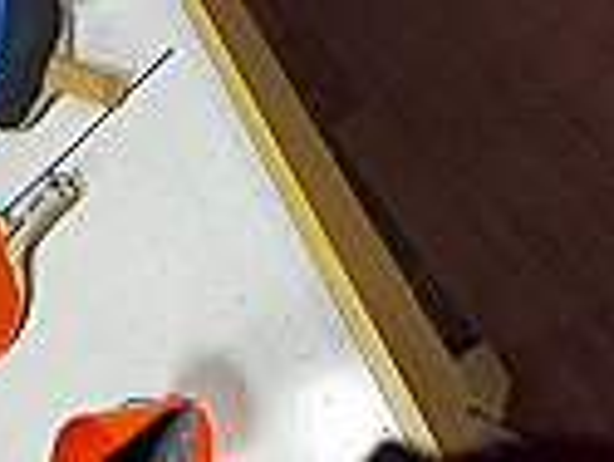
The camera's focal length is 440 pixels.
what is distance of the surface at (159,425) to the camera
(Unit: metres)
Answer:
around 0.105 metres
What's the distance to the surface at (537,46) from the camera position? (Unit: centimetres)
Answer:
around 94.5 centimetres
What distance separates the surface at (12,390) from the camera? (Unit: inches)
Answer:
around 15.5 inches
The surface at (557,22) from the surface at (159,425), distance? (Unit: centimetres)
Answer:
around 109.0 centimetres
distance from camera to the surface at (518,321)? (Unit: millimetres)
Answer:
around 913 millimetres
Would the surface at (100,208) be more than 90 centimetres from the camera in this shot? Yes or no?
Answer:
no
